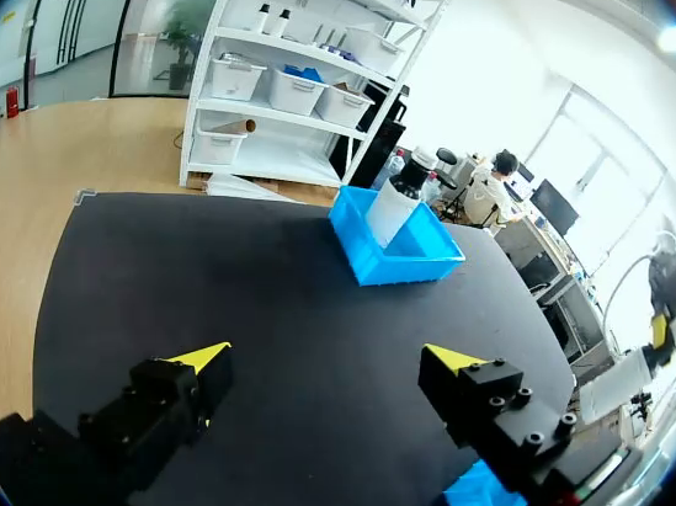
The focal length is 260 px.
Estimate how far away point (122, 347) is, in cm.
19.7
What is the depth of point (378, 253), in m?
0.363
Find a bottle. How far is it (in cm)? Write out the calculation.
Pixel: (397, 198)
Edge pixels: (383, 185), (415, 206)
Apparent size = √((415 − 383)² + (206 − 185)²) = 38 px
Actual size ≈ 6.0 cm
Distance = focal length × actual size / apparent size = 260 × 6.0 / 38 = 41.1 cm
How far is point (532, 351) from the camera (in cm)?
48.1
